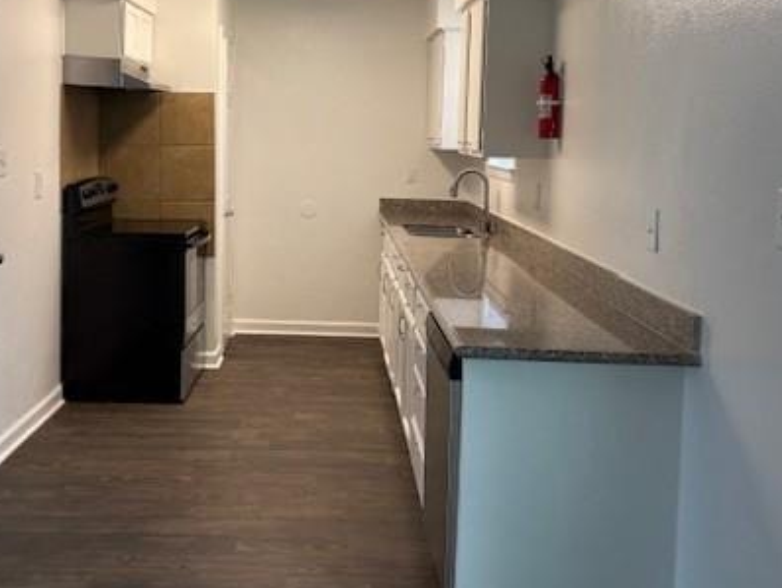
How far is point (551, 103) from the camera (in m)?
3.61
